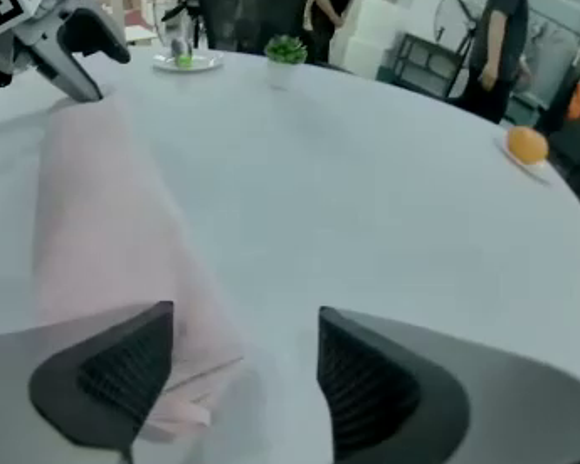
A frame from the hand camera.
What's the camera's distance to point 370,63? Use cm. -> about 257.4 centimeters
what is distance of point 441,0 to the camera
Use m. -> about 1.965 meters
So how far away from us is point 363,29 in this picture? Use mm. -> about 2398 millimeters
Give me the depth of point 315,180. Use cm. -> about 25.3 centimeters
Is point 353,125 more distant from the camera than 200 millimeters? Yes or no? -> yes
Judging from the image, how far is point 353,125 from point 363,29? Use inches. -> about 122.0 inches
